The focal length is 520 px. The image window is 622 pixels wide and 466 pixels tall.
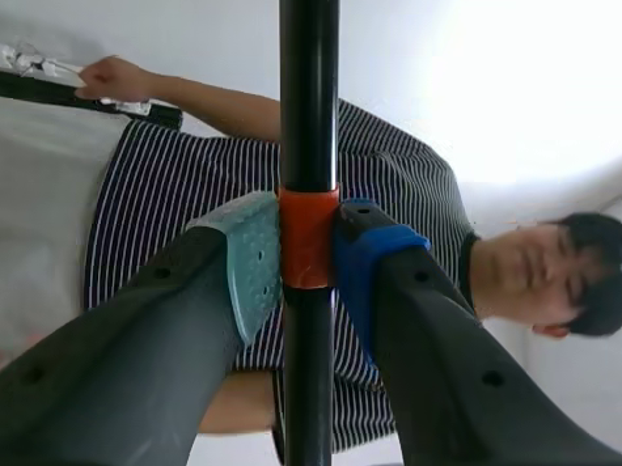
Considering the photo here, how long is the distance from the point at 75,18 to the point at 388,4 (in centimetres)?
88.2

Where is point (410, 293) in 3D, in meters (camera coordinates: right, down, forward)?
(0.017, 0.010, 0.085)

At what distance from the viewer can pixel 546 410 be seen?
5.9 centimetres

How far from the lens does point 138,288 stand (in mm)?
86

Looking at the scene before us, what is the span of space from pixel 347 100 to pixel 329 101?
1658 mm

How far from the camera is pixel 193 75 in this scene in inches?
64.21

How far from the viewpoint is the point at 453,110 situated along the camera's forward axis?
1710 millimetres

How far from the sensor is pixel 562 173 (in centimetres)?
197.8

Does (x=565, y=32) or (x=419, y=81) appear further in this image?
(x=419, y=81)

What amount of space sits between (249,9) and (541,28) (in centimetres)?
80.7

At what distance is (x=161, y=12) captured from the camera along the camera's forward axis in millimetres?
1398

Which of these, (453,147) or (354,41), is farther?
(453,147)

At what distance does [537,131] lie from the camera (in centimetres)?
175.6

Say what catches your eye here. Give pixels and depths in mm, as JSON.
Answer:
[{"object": "rod", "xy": [311, 60], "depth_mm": 107}]

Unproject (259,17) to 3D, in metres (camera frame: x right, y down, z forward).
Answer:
(-0.139, -0.588, 1.377)

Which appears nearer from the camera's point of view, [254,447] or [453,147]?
[453,147]

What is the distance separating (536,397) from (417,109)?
5.755 ft

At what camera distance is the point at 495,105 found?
1.66 m
